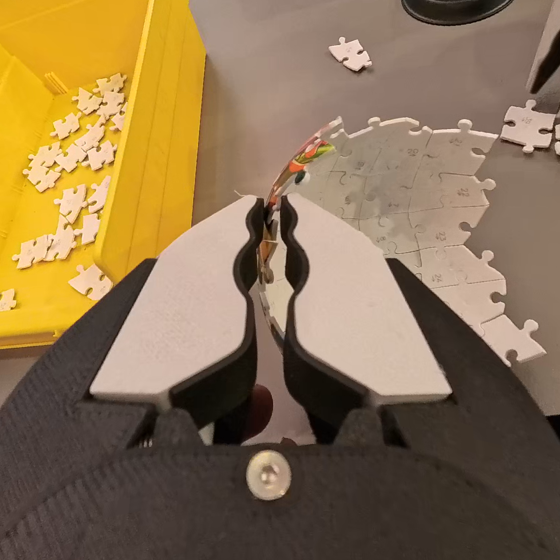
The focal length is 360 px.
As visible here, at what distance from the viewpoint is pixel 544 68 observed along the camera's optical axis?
204mm

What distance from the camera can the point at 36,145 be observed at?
342 millimetres

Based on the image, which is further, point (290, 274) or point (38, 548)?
point (290, 274)

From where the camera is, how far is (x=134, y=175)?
0.594 feet

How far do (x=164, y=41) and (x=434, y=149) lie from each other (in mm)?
195

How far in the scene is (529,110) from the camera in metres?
0.226

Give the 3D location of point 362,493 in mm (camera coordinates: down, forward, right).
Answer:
(27, 52, 11)

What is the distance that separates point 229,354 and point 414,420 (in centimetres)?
3.4

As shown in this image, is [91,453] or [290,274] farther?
[290,274]

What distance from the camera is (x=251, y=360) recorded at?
0.247 ft

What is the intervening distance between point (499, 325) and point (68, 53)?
0.429m

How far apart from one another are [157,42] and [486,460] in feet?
0.870

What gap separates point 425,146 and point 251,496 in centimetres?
16.5

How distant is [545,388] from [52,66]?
479mm

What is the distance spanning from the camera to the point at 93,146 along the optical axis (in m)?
0.318

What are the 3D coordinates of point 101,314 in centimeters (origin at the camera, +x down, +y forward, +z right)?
(0.7, 7.9, -3.9)

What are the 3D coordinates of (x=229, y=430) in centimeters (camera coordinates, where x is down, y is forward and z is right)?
(8.0, 21.2, -2.8)

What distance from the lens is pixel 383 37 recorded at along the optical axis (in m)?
0.279

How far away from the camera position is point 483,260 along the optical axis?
186 millimetres

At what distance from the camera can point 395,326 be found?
0.078 metres
